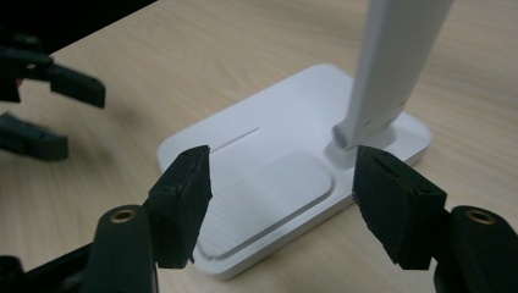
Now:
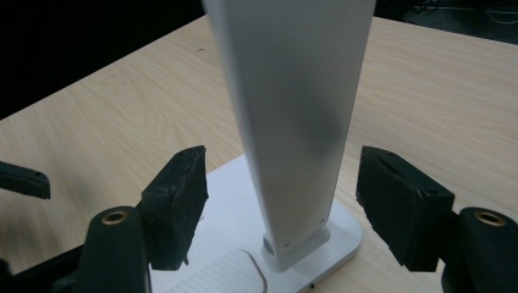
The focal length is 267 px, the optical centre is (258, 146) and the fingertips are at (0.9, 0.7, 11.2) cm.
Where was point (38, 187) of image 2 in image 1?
[94, 92]
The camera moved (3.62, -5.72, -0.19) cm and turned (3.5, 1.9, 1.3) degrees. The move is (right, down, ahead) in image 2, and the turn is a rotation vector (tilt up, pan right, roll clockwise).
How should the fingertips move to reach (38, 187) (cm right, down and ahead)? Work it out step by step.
Match in image 1: (94, 92)
Lens distortion: small
Without the rotation = (94, 92) rotated by (-3.5, -1.9, -1.3) degrees = (82, 112)
Disparity in y = 112 - 187 = -75 px
Pixels from centre = 112 - 146 = -34 px
Depth = (focal length · move down - pixels from centre · move ahead) / disparity = (267 · (-5.72) - (-34) · (-0.19)) / (-75) = (-1527.24 - 6.46) / (-75) = -1533.7 / (-75) = 20.4 cm
Right of the camera ≈ -17.0 cm
Down from the camera ≈ 3.2 cm
Offset = (right, down, depth) - fingertips = (-17.0, 3.2, 20.4) - (0.9, 0.7, 11.2) = (-17.9, 2.5, 9.2) cm
Between the fingers? no
